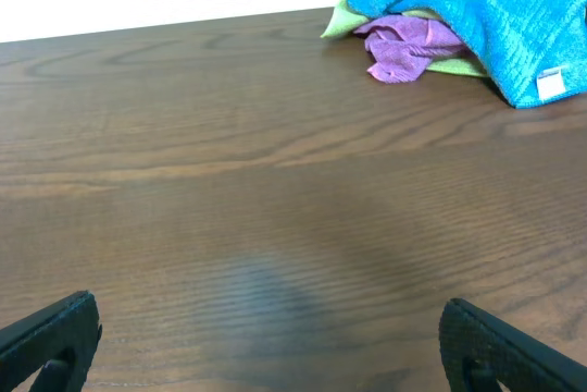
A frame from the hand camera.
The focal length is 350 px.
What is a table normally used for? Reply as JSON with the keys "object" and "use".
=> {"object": "table", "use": "holding things on a flat surface"}
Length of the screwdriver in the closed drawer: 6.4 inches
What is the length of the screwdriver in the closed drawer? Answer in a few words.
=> 6.4 inches
The small white tag @ (550,83): left or right of the hand?
=> right
Which way, up or down in the wrist camera picture, should the jaws move so they point straight at the small white tag @ (550,83)?
=> up
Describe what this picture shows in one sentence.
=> A dark wooden surface is mostly bare, with blue, purple and green cloths bunched at the top right and two black gripper fingers at the lower edges.
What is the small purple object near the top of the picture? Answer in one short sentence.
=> It is a crumpled purple cloth.
